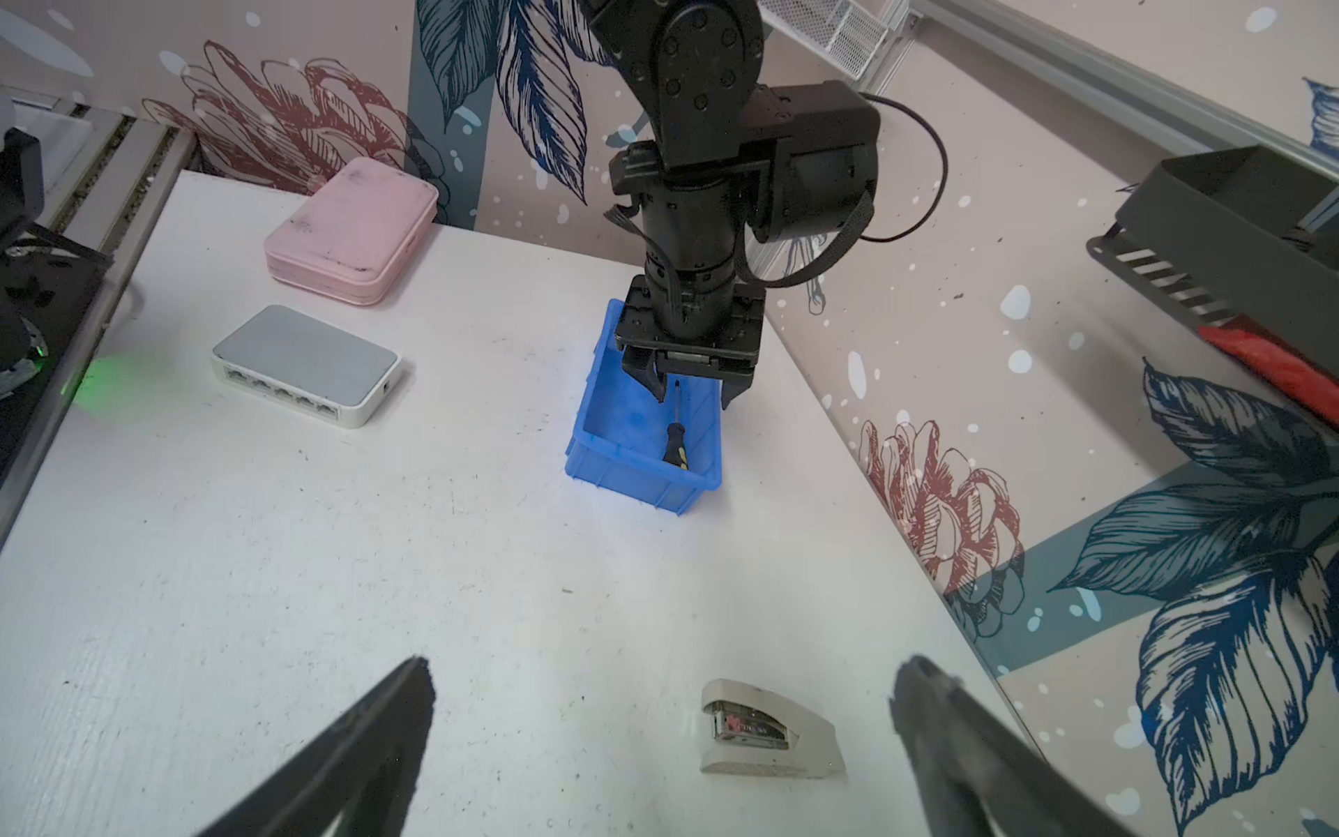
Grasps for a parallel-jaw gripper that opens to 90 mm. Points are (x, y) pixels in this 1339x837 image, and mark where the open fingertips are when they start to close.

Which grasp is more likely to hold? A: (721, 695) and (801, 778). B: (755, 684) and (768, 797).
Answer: B

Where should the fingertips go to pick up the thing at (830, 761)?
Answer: [[750, 677], [772, 806]]

